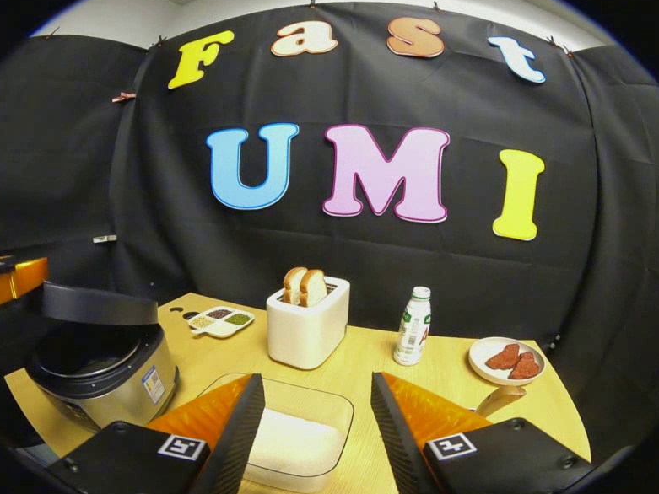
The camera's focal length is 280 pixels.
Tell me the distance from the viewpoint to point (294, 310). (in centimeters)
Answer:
approximately 49.0 cm
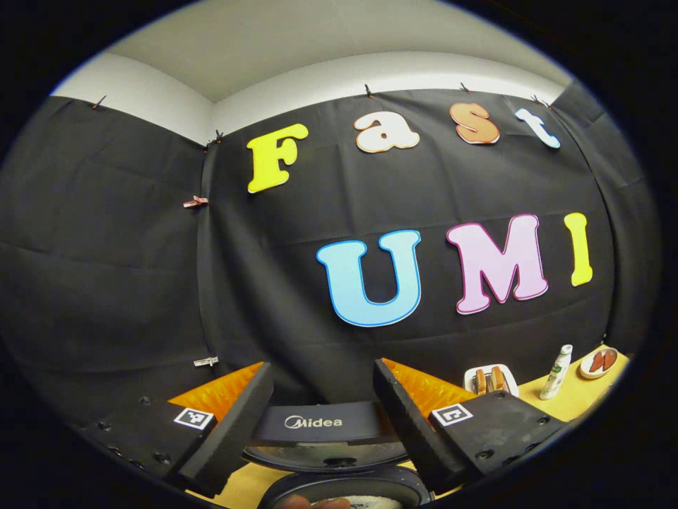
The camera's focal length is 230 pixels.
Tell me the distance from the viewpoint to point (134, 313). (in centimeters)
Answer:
approximately 46.5 cm
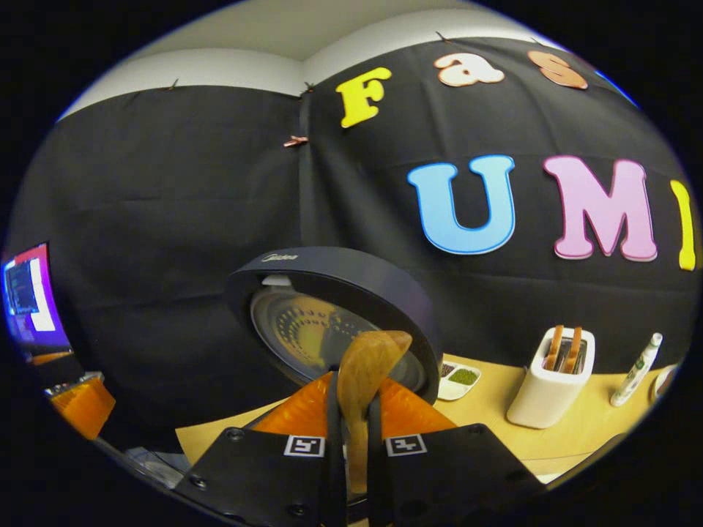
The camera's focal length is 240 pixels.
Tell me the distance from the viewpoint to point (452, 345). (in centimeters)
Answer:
approximately 64.7 cm
